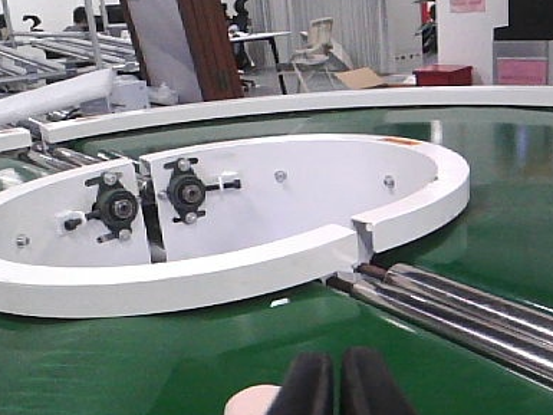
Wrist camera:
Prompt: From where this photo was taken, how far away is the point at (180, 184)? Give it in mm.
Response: About 1131 mm from the camera.

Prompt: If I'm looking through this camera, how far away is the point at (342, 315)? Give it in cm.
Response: Its depth is about 59 cm.

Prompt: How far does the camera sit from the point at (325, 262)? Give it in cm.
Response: 65 cm from the camera.

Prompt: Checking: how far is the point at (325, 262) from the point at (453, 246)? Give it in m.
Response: approx 0.16 m

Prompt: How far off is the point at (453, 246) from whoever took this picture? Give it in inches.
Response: The depth is 29 in.

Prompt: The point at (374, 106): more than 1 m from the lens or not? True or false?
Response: True.

